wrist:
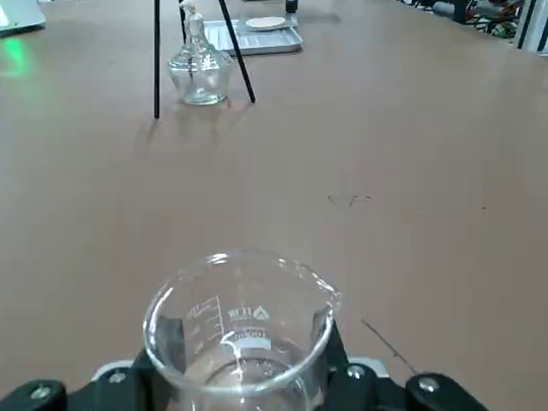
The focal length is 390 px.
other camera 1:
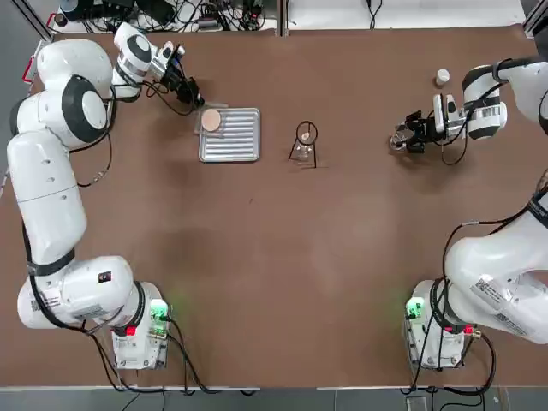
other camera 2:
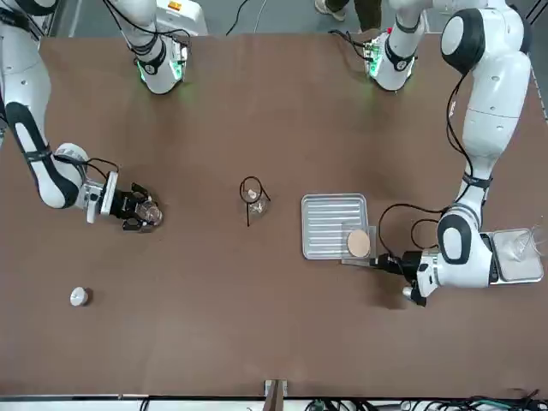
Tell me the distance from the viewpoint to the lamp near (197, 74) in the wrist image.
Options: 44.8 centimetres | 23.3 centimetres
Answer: 44.8 centimetres
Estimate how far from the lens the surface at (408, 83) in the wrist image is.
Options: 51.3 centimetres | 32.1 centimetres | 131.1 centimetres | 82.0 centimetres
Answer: 51.3 centimetres
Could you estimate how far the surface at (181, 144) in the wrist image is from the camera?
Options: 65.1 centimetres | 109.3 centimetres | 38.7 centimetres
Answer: 38.7 centimetres
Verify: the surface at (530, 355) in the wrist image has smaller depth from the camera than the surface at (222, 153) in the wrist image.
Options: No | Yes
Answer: Yes
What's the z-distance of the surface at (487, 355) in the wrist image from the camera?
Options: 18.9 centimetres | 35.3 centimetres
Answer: 18.9 centimetres
